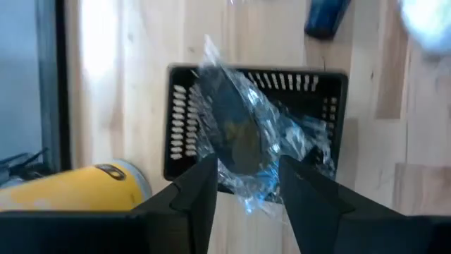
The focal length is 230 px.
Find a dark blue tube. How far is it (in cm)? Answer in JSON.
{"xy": [325, 17], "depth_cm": 19.5}
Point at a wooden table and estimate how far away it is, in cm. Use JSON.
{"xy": [232, 28], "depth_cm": 24.8}
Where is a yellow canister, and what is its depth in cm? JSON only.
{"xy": [74, 190], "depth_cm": 22.4}
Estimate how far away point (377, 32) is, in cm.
20.7
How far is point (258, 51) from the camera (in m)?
0.241
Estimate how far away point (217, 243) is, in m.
0.273
